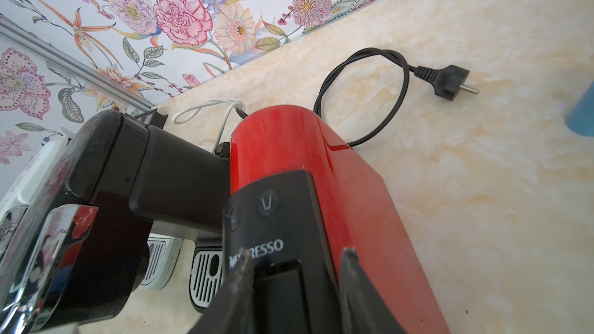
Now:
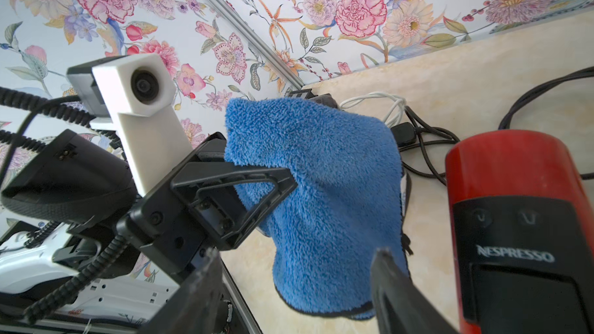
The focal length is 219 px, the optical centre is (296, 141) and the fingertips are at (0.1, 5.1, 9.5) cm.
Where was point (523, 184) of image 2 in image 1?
[268, 163]
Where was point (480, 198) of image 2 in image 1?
[235, 193]
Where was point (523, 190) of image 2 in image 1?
[266, 170]
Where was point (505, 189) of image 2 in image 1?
[256, 175]
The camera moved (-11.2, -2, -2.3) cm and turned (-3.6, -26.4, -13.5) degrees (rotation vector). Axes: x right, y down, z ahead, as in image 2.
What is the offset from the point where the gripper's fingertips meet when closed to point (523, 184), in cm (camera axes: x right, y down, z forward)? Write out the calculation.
Match in image 1: (268, 163)
Lens distortion: small
With the camera's turn undone = (268, 163) rotated by (3.6, 26.4, 13.5) degrees = (368, 155)
Parallax in x = 368 - 523 = -155 px
Pixels from centre = 368 - 296 = 72 px
Depth = (focal length × move right - pixels from centre × move ahead) / parallax = (219 × (-11.2) - 72 × (-2.3)) / (-155) = (-2452.8 - (-165.6)) / (-155) = -2287.2 / (-155) = 14.8 cm
Right of the camera = (x - centre x) × depth / focal length = (523 - 296) × 14.8 / 219 = 15.3 cm
Down from the camera = (y - centre y) × depth / focal length = (184 - 141) × 14.8 / 219 = 2.9 cm
Offset = (right, down, depth) - fingertips = (15.3, 2.9, 14.8) - (0.1, 5.1, 9.5) = (15.2, -2.2, 5.3) cm
Between the fingers? no
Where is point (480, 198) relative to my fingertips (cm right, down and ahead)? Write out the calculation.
Match in image 1: (235, 193)
Lens distortion: small
With the camera's turn undone = (235, 193) rotated by (3.6, 26.4, 13.5) degrees = (329, 174)
Parallax in x = 329 - 480 = -151 px
Pixels from centre = 329 - 296 = 33 px
Depth = (focal length × move right - pixels from centre × move ahead) / parallax = (219 × (-11.2) - 33 × (-2.3)) / (-151) = (-2452.8 - (-75.9)) / (-151) = -2376.9 / (-151) = 15.7 cm
Right of the camera ≈ 13.2 cm
Down from the camera ≈ 3.8 cm
Offset = (right, down, depth) - fingertips = (13.2, 3.8, 15.7) - (0.1, 5.1, 9.5) = (13.1, -1.3, 6.2) cm
Between the fingers? no
